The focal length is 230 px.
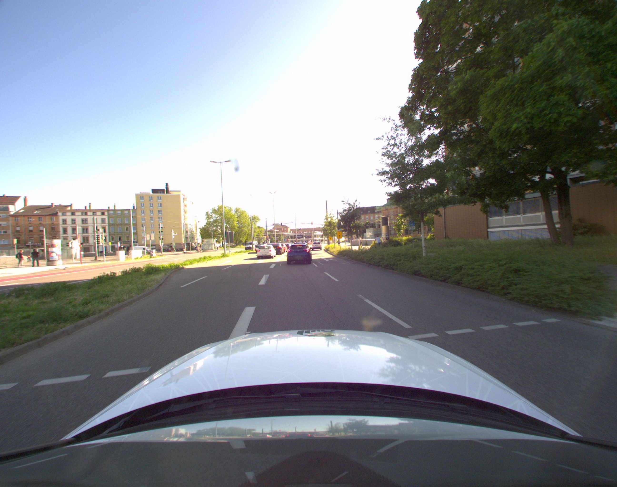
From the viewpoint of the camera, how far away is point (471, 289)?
21.3 ft

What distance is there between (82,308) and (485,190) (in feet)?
58.2

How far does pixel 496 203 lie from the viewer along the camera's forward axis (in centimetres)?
1727

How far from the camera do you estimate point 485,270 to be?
623 centimetres

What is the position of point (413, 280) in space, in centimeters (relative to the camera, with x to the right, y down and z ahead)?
(381, 143, 870)

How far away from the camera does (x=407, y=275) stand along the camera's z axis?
9.73 m

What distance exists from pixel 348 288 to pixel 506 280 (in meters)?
4.05

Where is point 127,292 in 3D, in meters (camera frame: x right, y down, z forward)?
(-5.69, 1.53, 7.11)

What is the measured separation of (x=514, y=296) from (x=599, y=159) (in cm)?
681

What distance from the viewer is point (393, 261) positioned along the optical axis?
11.2m

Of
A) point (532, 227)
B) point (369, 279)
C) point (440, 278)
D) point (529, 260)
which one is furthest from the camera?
point (532, 227)

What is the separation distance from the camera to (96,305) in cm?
553

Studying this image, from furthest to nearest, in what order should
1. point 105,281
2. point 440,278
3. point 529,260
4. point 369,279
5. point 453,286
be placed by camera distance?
point 105,281 > point 369,279 > point 440,278 > point 453,286 > point 529,260

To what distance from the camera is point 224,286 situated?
328 inches

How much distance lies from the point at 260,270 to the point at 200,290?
18.0 ft

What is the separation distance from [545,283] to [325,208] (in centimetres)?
4888

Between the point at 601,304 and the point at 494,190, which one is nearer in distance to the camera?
the point at 601,304

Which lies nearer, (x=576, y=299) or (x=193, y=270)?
(x=576, y=299)

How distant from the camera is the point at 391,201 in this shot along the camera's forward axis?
10253 millimetres

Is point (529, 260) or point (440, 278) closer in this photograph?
point (529, 260)

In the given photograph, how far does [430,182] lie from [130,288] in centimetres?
1154

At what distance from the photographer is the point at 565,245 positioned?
1208 cm

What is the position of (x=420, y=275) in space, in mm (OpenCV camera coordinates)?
(4213, 1278, 9076)
